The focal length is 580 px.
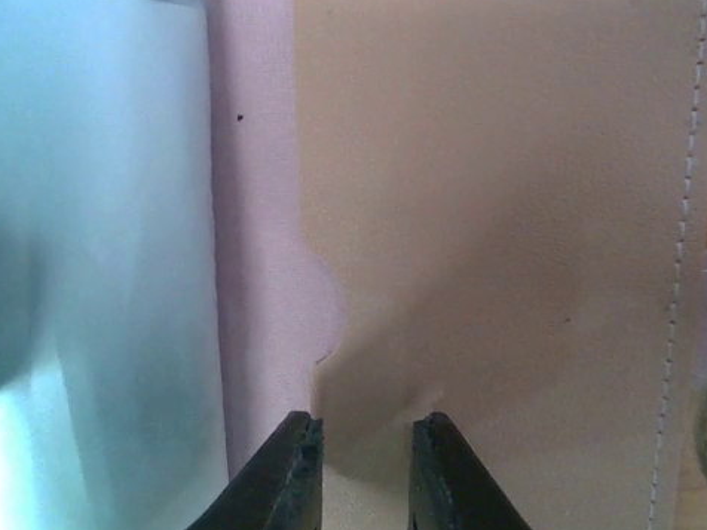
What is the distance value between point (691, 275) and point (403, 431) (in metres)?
0.051

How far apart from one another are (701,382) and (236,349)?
0.074m

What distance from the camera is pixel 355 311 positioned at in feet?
0.311

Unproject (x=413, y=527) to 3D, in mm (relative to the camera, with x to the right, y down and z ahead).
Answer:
(9, 40, 90)

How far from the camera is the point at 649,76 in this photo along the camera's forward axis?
3.12 inches

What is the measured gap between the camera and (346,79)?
0.286 ft

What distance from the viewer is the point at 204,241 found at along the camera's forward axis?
9.1 centimetres

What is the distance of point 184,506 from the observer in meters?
0.093

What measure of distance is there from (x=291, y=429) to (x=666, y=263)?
2.35 inches

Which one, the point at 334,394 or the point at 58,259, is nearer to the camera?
the point at 58,259

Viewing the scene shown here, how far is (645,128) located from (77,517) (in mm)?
97

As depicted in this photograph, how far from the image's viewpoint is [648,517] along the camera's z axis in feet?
0.309

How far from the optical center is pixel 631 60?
0.260ft

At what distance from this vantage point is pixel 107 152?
7.5cm

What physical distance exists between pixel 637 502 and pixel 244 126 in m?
0.087

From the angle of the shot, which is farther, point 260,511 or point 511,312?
point 511,312

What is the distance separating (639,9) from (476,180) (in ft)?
0.106

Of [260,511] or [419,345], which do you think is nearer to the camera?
[260,511]

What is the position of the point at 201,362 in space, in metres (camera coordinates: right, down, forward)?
(-0.024, 0.015, 0.093)

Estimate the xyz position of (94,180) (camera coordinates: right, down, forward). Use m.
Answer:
(-0.034, -0.011, 0.075)

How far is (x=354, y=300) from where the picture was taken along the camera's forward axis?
95mm
